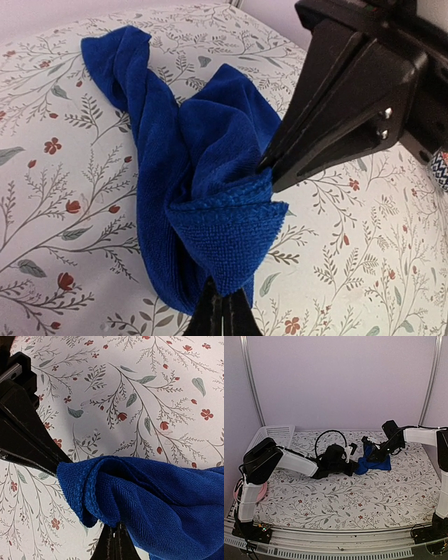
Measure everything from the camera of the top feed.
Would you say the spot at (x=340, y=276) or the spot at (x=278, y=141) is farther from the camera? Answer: The spot at (x=340, y=276).
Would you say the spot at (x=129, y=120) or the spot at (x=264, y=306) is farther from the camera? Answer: The spot at (x=129, y=120).
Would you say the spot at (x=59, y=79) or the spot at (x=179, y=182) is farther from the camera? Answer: The spot at (x=59, y=79).
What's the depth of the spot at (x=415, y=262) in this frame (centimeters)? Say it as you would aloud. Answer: Twenty-two centimetres.
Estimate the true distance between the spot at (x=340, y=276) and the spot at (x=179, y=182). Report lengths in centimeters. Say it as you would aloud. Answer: Sixteen centimetres.
